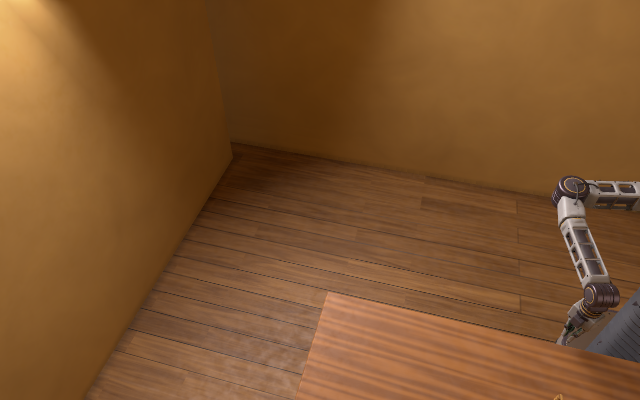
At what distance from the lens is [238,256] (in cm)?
284.9

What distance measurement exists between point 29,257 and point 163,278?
40.69 inches

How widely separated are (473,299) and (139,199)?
191.1 centimetres

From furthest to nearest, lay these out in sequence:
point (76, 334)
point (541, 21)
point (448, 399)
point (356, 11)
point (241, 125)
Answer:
point (241, 125) > point (356, 11) > point (541, 21) > point (76, 334) > point (448, 399)

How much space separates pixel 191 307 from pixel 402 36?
6.448 ft

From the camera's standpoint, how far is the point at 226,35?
298.3 cm

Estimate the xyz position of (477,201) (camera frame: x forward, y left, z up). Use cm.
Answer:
(317.3, -108.2, -1.0)

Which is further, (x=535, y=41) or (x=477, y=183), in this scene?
(x=477, y=183)

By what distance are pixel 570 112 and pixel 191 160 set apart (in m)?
2.297

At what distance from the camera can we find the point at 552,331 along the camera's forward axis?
2.489m

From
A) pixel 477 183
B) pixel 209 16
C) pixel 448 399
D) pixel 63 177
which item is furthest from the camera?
pixel 477 183

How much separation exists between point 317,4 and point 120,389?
91.34 inches

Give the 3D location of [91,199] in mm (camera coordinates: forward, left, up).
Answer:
(2028, 1003, 2)

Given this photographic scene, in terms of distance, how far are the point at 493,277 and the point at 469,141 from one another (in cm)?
90.5

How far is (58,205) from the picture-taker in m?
1.843

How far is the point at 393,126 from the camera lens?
313.1 centimetres

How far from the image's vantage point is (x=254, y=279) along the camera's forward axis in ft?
8.956

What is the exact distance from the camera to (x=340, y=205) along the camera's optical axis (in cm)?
315.0

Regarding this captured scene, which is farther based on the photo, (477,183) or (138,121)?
(477,183)

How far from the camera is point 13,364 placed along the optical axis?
177.0 cm

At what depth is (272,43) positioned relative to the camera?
2935mm

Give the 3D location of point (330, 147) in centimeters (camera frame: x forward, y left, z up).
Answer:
(340.9, -7.8, 38.8)

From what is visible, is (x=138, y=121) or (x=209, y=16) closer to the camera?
(x=138, y=121)
